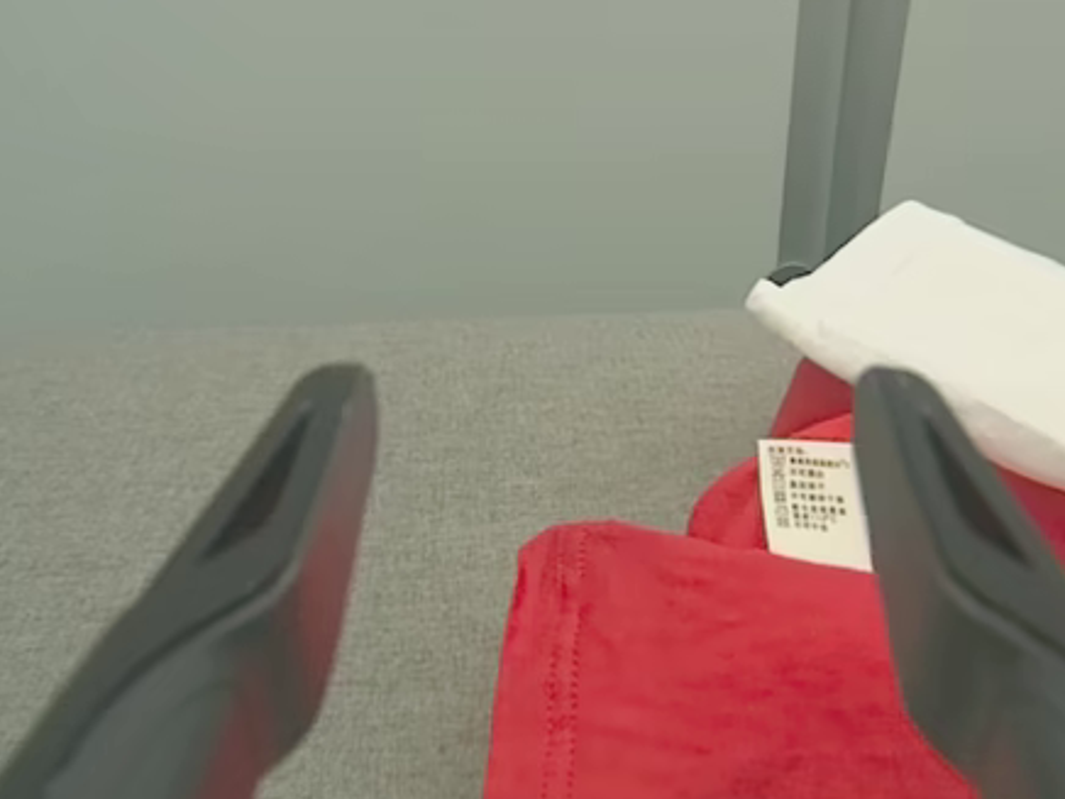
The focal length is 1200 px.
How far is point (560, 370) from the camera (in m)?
0.421
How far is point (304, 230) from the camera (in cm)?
74.9
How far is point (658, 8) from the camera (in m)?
0.701
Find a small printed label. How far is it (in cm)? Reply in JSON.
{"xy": [809, 467], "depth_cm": 28.1}
